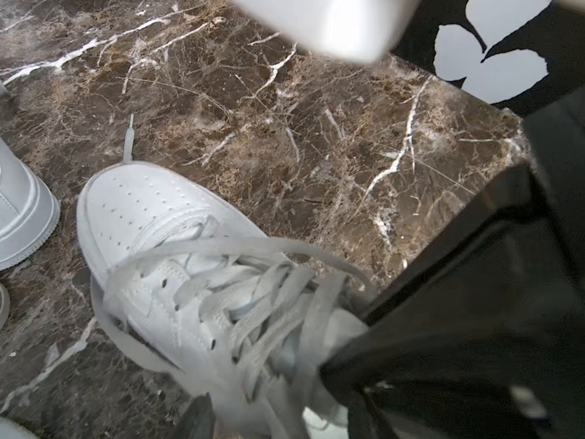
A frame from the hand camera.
I need the approach-axis distance from the fingertips to the white sneaker seen at 236,316. I need it in centimetres.
Answer:
Around 3.1 centimetres.
Must the end effector translate rightward to align with the white sneaker seen at 236,316? (Y/N)
Answer:
N.
